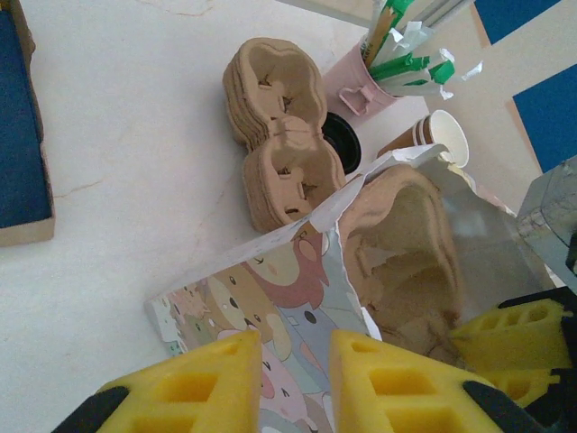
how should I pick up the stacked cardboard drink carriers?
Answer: Grip the whole stack gently, don't crush it
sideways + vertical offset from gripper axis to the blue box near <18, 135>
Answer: Left 22.0 cm and up 0.8 cm.
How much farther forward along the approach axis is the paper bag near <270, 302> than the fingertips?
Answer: 6.2 cm.
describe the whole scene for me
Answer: A light tabletop holds a stack of brown molded cup carriers, a pink container full of straws and stirrers, and some paper cups. A bag printed with cartoon animals lies open with another brown carrier inside. Yellow gripper fingers show at the bottom, and part of a blue-lined box is at the left edge.
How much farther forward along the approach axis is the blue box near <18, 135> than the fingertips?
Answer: 21.1 cm.
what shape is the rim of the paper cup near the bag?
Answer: Round
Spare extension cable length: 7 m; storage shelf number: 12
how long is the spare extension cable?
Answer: The spare extension cable is 7 m long.
